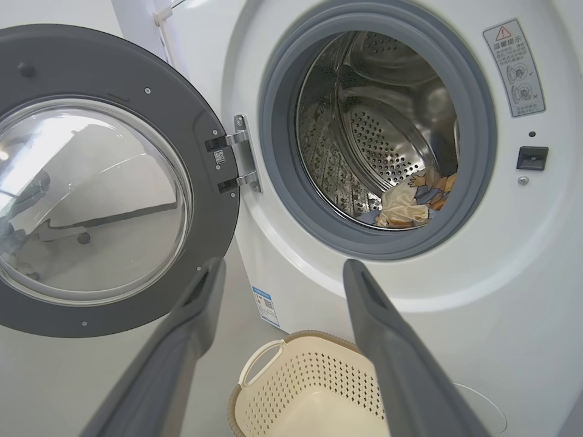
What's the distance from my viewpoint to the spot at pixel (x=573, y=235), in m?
0.263 m
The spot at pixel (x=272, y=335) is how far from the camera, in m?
0.721 m
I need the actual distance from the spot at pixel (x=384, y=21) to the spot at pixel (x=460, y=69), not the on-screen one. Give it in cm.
8.7 cm
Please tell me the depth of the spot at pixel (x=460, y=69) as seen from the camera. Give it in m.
0.275 m
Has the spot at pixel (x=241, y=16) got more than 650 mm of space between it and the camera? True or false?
false
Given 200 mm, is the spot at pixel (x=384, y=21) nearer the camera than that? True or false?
false
